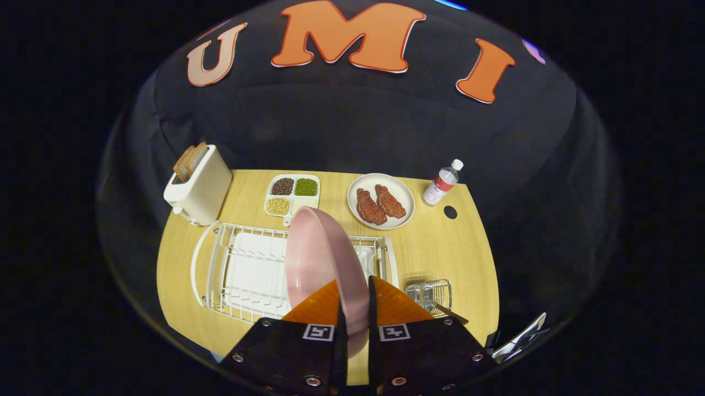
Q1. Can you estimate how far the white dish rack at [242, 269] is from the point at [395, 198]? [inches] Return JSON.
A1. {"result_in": 18}

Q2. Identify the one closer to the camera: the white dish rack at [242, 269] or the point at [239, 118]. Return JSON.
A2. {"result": "white dish rack at [242, 269]"}

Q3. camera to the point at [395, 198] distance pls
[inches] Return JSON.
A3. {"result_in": 20}

